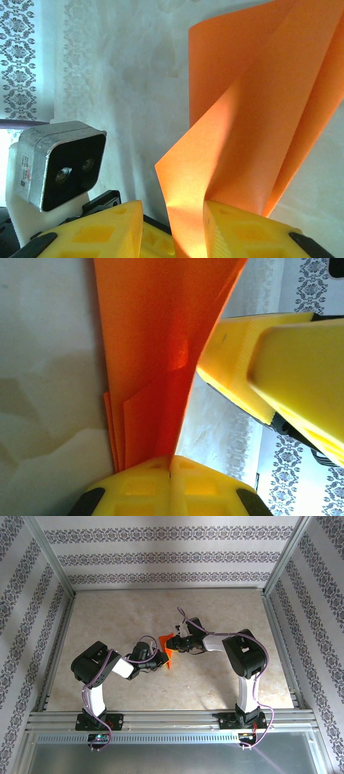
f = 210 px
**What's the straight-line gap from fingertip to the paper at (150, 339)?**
5.7cm

